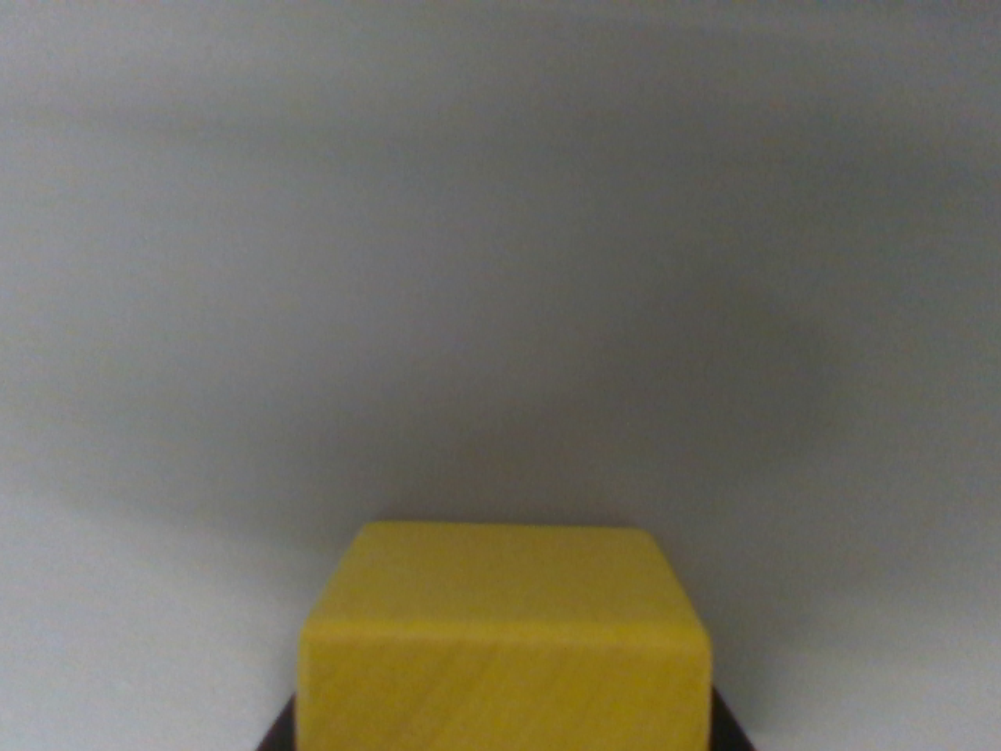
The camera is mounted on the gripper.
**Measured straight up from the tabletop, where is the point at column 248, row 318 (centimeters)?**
roughly 0.0 centimeters

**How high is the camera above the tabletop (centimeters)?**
roughly 13.6 centimeters

